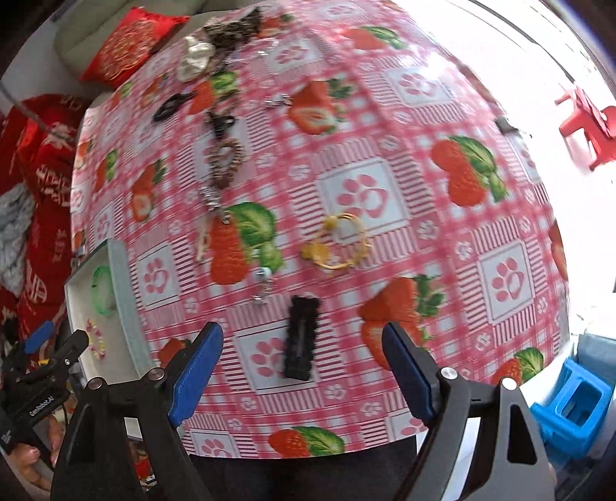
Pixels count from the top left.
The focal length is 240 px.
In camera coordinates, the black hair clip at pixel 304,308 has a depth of 20.9 centimetres.
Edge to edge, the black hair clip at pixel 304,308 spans 2.5 centimetres.
